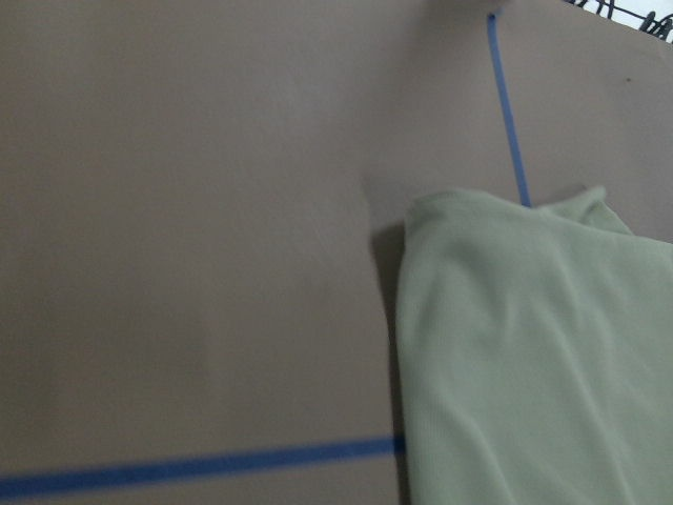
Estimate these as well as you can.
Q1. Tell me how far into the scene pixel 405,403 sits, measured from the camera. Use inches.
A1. About 10.8 in.

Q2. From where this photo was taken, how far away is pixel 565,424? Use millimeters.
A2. About 322 mm.

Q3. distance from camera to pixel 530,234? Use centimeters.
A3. About 36.6 cm.

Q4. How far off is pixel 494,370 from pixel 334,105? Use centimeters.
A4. About 19.9 cm.

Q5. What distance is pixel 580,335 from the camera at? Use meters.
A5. About 0.355 m.

